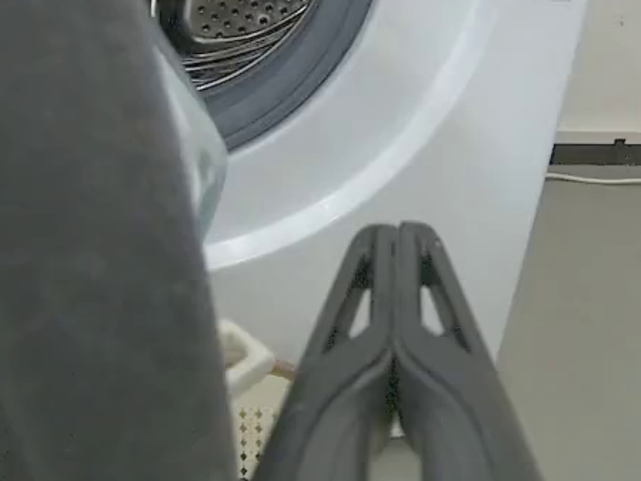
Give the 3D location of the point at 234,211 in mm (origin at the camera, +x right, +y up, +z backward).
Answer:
(-60, 20, -507)

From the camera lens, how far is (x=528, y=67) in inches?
17.17

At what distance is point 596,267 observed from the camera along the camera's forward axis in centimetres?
91.8

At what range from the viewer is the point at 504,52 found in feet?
1.404

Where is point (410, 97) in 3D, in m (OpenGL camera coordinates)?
(0.060, 0.096, -0.463)

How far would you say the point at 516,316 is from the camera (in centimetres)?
84.1

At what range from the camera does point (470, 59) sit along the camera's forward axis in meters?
0.436

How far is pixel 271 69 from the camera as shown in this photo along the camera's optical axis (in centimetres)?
45.6

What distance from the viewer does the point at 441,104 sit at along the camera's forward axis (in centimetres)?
45.5

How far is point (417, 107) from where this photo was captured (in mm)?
466

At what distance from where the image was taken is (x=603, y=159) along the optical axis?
44.03 inches
